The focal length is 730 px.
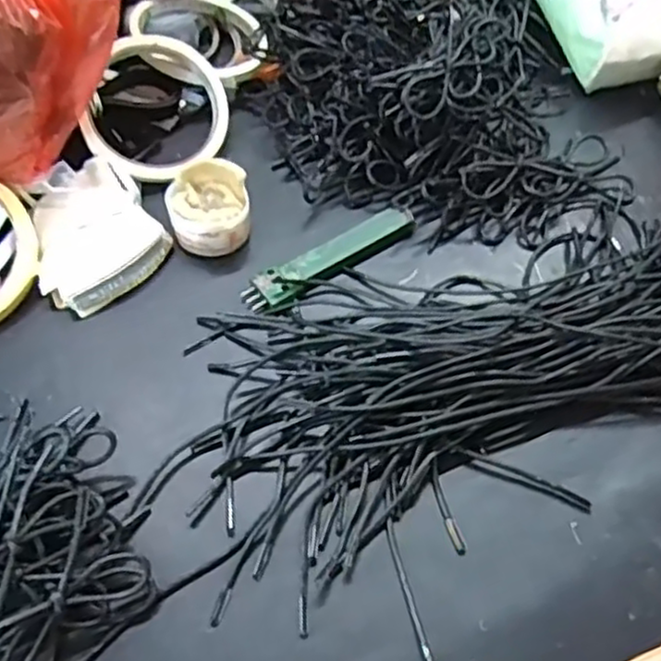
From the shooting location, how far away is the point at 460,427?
1.139 ft

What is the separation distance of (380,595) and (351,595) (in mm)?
12

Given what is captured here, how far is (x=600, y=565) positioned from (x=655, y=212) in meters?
0.224

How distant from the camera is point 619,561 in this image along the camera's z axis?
318 mm

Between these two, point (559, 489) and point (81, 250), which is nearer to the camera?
point (559, 489)

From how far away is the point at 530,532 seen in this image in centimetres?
32.8

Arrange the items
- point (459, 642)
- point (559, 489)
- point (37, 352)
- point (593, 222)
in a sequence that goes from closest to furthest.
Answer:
point (459, 642), point (559, 489), point (37, 352), point (593, 222)

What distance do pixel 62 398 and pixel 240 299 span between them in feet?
0.346

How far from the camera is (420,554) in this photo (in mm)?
322

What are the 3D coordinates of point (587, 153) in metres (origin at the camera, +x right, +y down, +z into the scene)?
(0.160, -0.110, 0.451)

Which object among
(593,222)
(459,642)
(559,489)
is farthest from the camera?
(593,222)

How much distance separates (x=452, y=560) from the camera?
321 millimetres

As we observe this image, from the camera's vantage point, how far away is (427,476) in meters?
0.340

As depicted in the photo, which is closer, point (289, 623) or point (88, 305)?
point (289, 623)

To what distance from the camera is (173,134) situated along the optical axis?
1.577 feet

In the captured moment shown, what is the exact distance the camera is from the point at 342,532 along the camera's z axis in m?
0.327

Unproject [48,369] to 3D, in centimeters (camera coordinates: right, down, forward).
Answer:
(-14.6, 2.0, 37.7)

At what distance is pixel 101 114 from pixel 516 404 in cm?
30.2

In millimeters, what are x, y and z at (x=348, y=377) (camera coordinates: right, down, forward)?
(9, 23, 354)

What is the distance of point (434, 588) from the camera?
31.3 cm

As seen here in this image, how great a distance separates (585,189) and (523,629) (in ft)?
0.873

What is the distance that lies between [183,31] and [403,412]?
0.320 metres
